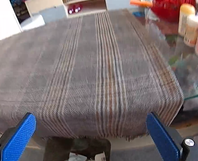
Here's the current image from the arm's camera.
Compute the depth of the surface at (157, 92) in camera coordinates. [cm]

24.5 cm

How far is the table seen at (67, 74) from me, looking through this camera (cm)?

32.5 cm

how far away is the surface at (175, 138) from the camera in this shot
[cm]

7.6 cm

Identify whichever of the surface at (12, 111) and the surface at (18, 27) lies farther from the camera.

The surface at (18, 27)

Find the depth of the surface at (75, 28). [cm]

51.5 cm

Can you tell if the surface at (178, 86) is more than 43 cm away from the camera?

No

